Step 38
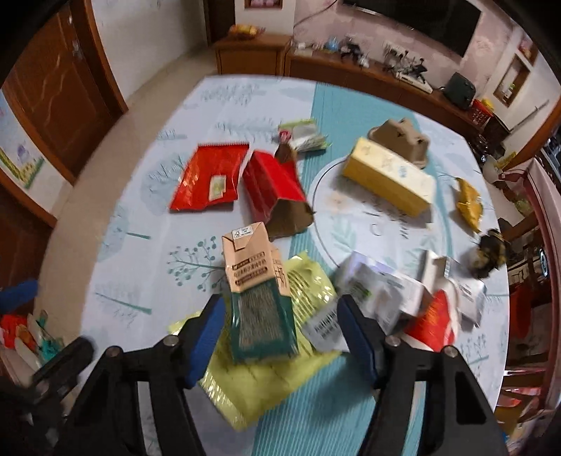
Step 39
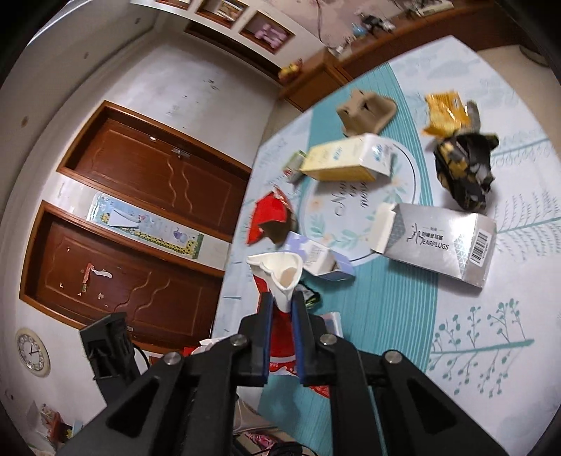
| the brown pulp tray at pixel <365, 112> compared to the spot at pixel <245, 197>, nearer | the brown pulp tray at pixel <365, 112> |
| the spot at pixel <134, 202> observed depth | 1564 mm |
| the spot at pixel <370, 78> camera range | 313 mm |
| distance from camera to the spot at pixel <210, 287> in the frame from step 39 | 2059 mm |
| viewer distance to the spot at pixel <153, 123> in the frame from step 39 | 1668 mm |
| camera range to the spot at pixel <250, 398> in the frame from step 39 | 290 mm |
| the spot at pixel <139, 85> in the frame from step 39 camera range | 1552 mm |
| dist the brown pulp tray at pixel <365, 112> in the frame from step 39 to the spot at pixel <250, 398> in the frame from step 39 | 488 mm |
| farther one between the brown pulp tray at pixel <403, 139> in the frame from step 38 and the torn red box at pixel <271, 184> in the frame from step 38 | the brown pulp tray |
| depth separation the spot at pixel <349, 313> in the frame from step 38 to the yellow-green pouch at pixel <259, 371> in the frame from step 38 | 54 mm |
